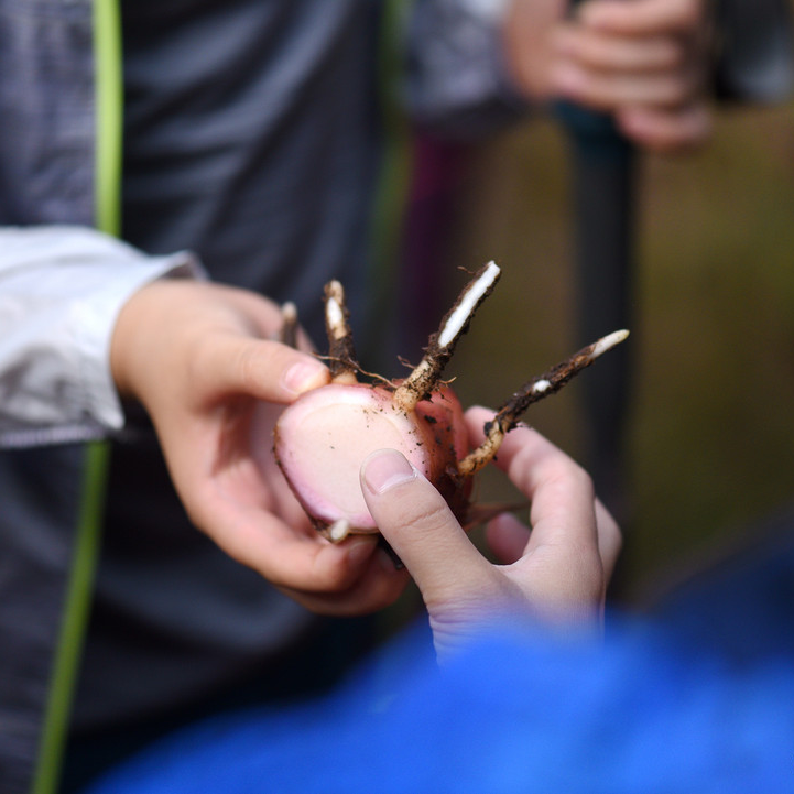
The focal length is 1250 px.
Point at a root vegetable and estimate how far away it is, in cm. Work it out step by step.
Pixel: (398, 419)
Edges: (283, 470), (626, 330)
Apparent size = sqrt((626 - 283)**2 + (470 - 330)**2) = 370 px
Real size ~ 13.0 cm
Depth = focal length * real size / apparent size = 1250 * 13.0 / 370 = 43.9 cm
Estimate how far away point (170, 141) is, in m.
0.646
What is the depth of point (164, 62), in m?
0.638
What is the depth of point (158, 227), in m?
0.657
